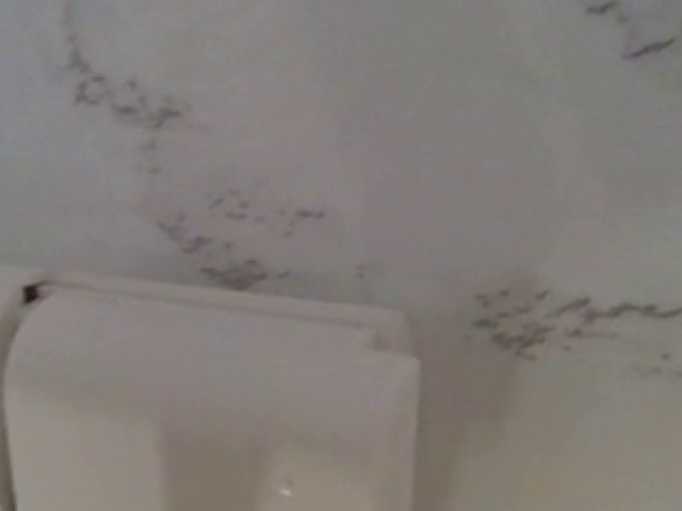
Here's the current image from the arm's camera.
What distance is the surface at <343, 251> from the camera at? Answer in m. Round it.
0.10 meters.
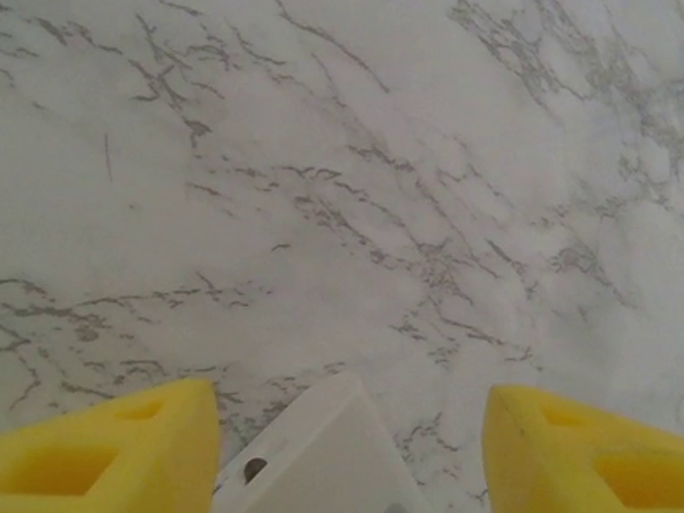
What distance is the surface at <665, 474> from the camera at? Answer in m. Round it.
0.07 meters.
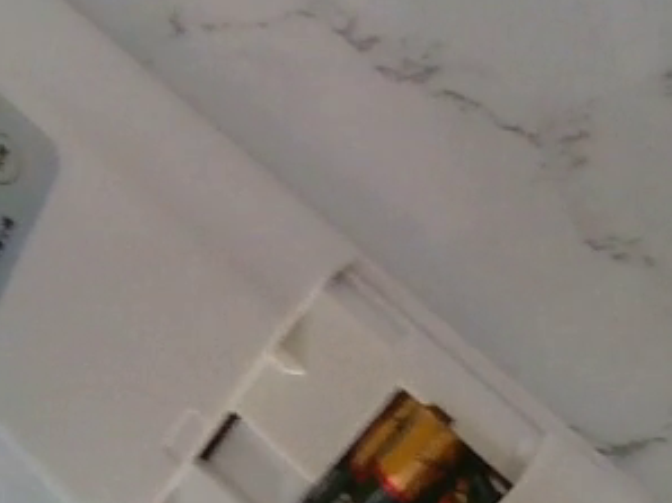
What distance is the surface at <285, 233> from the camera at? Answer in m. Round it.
0.10 meters.
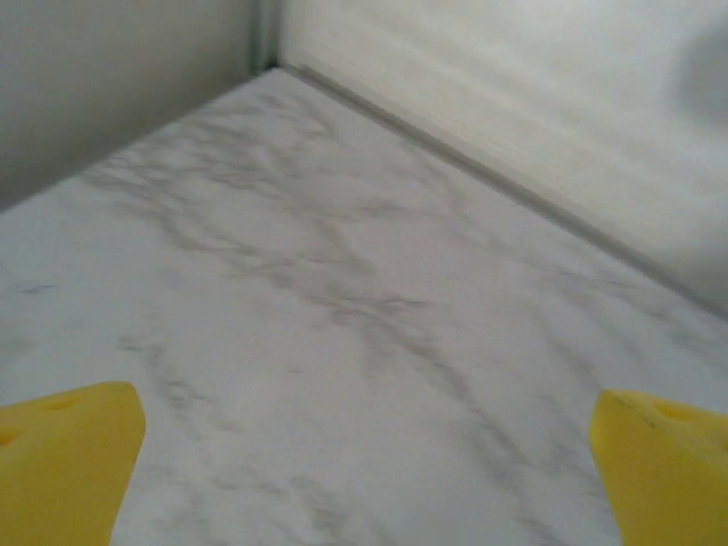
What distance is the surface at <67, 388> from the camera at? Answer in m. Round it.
0.26 meters.
